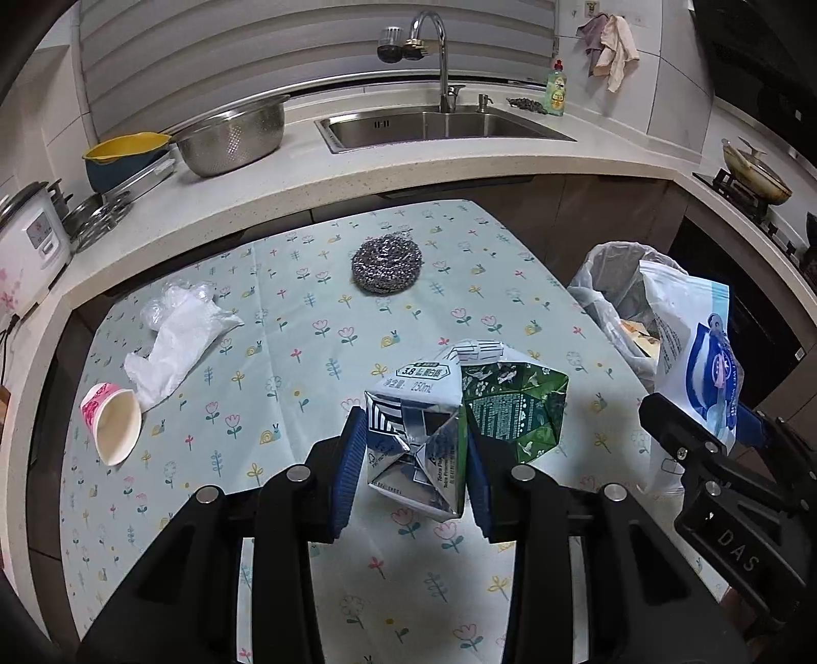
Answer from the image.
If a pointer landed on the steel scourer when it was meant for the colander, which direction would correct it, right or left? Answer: left
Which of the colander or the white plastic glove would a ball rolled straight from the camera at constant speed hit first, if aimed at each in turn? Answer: the white plastic glove
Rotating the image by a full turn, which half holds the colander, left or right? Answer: left
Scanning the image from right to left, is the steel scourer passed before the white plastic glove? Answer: yes
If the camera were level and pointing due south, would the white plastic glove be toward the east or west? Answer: east
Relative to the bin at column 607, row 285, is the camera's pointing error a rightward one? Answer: no
